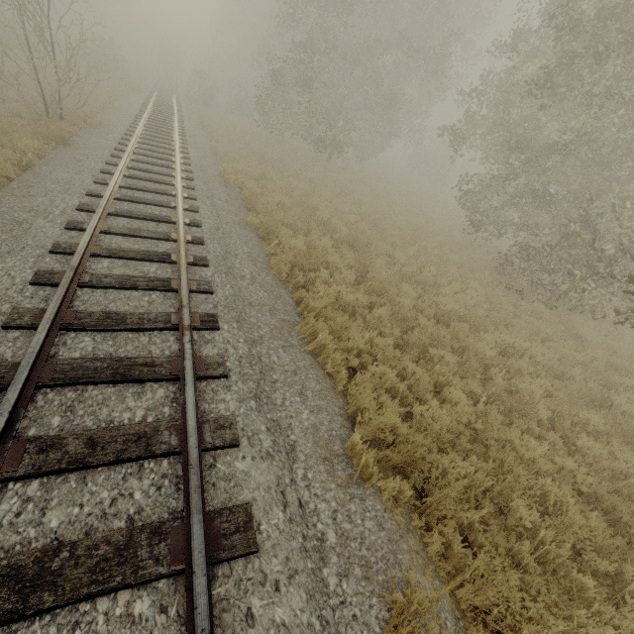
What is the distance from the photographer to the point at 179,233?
6641mm

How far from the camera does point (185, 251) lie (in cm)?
641

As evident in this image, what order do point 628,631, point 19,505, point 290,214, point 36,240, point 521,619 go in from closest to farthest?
point 19,505 → point 521,619 → point 628,631 → point 36,240 → point 290,214

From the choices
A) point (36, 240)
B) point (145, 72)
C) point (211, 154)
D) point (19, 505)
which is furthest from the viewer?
point (145, 72)

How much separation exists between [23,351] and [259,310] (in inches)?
127

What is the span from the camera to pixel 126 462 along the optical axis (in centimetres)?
295

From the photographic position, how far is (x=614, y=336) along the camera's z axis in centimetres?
1059

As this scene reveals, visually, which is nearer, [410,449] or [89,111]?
[410,449]

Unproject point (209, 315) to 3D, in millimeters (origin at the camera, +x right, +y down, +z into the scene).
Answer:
(-1689, -23, 4980)

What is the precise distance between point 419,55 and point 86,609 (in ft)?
75.2

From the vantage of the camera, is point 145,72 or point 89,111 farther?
point 145,72

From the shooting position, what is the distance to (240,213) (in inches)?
388

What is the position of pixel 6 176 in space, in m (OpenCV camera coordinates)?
(-7.97, -3.60, 8.13)

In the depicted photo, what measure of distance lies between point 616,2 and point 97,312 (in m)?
14.2

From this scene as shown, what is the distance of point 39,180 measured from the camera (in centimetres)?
773

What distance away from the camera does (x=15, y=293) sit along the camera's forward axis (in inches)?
169

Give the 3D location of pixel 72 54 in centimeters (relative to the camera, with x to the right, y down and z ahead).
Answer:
(-916, -983, 1189)

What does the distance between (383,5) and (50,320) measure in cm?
2393

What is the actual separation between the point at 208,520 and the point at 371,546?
1597mm

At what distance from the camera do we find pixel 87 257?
5312mm

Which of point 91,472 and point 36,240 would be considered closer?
point 91,472

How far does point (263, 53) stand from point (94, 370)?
31545 millimetres

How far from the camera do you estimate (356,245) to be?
1052 centimetres
